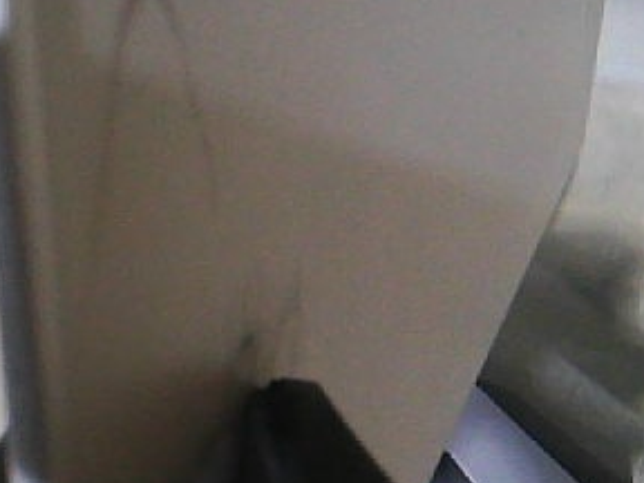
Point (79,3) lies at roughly 91 millimeters from the camera.
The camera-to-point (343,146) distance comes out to 157 millimeters.
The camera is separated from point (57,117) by 89 millimeters.
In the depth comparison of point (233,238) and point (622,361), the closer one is point (233,238).
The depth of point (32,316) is 90 millimeters.
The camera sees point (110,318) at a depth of 101 millimeters.
